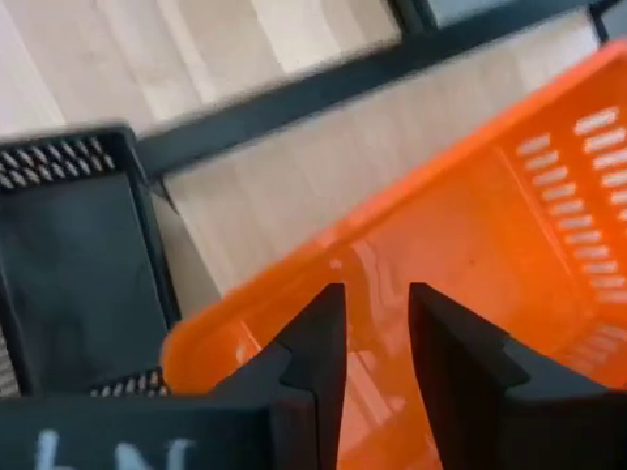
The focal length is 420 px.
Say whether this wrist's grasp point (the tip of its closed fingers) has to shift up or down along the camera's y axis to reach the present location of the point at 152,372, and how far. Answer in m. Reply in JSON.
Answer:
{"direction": "down", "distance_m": 0.068}

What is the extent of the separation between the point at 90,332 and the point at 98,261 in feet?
0.143

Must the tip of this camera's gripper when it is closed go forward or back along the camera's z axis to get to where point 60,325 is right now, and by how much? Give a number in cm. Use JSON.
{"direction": "forward", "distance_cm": 15.6}

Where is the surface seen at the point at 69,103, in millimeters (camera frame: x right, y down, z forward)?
(-152, -82, 274)

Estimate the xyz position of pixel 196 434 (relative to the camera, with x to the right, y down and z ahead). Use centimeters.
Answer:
(-0.9, 1.6, 3.5)

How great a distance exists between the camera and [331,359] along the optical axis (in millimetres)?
73

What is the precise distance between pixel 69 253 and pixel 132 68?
12.5cm

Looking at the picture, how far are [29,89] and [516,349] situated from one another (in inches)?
12.18

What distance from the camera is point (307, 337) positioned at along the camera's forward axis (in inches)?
2.89

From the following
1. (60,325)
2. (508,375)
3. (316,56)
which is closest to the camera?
(508,375)

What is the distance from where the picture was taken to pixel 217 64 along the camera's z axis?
0.295 meters

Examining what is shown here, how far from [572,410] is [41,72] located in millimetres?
324

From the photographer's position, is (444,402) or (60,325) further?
(60,325)

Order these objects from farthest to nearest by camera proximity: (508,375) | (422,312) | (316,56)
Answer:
(316,56) > (422,312) > (508,375)

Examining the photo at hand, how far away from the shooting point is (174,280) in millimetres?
280

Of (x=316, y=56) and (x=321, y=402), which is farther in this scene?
(x=316, y=56)

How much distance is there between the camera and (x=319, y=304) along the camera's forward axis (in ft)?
0.294

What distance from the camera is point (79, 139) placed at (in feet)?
0.731

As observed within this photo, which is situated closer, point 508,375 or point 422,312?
point 508,375

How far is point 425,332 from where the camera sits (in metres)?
0.089

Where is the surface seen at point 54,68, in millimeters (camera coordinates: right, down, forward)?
(-161, -104, 273)

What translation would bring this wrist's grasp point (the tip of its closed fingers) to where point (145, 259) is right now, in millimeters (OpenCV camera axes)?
(-124, -3, 169)

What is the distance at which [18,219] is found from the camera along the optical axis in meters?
0.263

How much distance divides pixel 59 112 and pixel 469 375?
292mm

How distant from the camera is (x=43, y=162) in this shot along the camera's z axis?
9.35 inches

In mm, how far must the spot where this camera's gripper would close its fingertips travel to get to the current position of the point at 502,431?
52

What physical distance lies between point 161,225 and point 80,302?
0.067 meters
